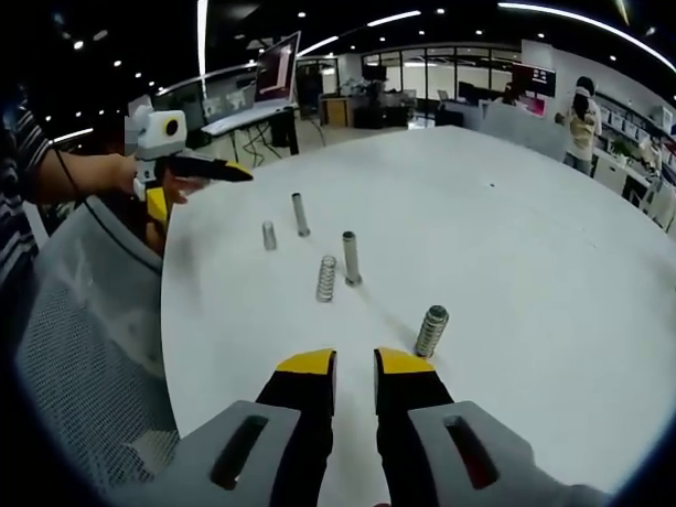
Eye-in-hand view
does point (x=422, y=71) sit further than 70 in away from the lens -> Yes
Which sits in front relative to the camera, point (x=167, y=309) or point (x=408, y=62)? -> Point (x=167, y=309)
I'd like the distance from the camera to point (x=526, y=171). No need to be exact. -> 18 in
Of point (x=377, y=148) and point (x=492, y=286), which is a longer way from the camera? -> Point (x=377, y=148)
How much distance separates the camera from point (x=486, y=152)? No need to be exact. -> 23 in
